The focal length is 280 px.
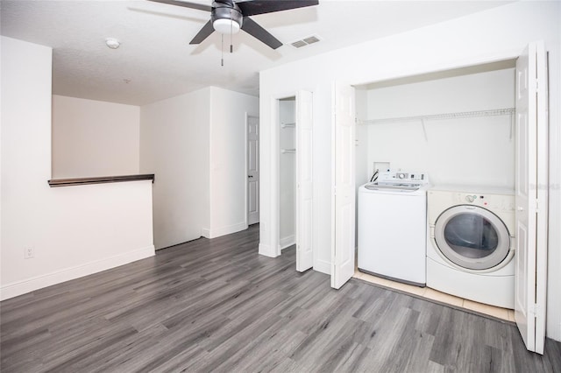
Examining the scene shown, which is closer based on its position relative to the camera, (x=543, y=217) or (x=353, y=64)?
(x=543, y=217)

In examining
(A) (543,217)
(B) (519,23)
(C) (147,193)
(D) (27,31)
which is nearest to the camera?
(A) (543,217)

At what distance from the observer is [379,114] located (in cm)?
377

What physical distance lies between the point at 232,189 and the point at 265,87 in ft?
6.64

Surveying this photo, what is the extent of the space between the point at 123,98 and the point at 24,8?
3345 millimetres

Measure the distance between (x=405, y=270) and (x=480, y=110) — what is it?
6.13ft

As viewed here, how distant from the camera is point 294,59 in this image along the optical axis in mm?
3369

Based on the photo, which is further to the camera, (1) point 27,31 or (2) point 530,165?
(1) point 27,31

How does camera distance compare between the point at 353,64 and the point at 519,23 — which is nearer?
the point at 519,23

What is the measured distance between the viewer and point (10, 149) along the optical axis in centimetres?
274

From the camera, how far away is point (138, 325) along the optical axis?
2.25m

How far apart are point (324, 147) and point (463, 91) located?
63.9 inches

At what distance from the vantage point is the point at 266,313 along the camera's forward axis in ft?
7.94

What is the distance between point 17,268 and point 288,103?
370 cm

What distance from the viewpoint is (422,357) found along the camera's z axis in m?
1.86

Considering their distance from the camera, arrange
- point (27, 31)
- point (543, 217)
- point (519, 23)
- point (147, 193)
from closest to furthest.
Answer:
point (543, 217) < point (519, 23) < point (27, 31) < point (147, 193)

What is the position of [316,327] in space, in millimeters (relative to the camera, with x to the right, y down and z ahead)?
(285, 1103, 2211)

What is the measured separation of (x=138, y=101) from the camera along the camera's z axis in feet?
18.5

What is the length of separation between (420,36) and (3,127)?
3991mm

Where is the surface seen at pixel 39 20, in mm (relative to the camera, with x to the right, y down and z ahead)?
(-2060, -1417, 2404)

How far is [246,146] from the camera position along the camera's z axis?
17.2ft

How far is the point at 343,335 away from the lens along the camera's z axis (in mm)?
2098

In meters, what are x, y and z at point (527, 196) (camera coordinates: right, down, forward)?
(1.63, 0.07, 1.87)
